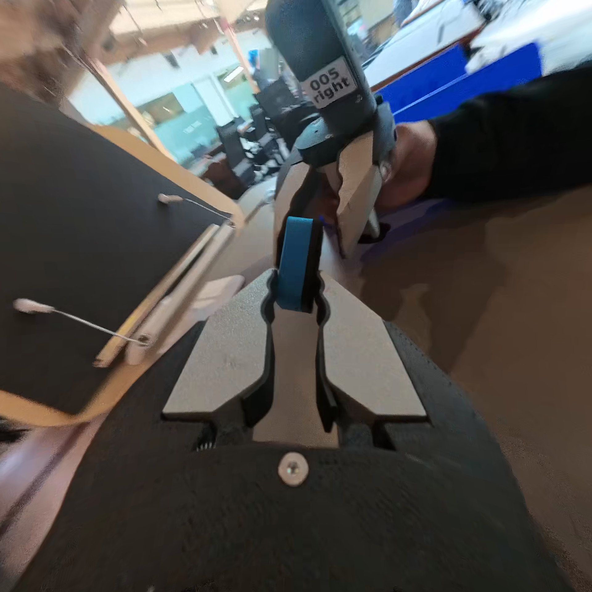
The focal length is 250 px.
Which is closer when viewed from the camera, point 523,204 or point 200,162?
point 523,204

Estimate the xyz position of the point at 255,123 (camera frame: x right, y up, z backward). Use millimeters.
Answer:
(-526, 2217, -3197)

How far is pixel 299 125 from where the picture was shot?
1.806 m

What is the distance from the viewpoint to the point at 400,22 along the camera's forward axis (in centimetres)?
417.4

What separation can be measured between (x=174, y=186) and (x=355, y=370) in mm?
372

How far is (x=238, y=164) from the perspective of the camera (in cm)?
264.7

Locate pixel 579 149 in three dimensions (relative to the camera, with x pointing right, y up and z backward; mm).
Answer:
(238, 123, -209)

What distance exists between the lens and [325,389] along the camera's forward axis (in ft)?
0.233

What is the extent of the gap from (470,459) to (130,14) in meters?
7.266

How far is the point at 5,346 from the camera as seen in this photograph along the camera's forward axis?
183 mm

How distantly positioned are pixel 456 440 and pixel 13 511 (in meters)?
0.491

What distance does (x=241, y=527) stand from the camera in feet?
0.139

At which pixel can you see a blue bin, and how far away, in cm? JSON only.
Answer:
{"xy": [448, 73], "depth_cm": 40.1}

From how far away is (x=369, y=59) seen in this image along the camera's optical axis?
9.546 feet

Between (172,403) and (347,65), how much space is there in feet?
0.815

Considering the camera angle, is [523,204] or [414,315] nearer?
[414,315]

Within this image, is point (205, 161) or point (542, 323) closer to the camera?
point (542, 323)

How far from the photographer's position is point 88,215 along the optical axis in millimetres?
262
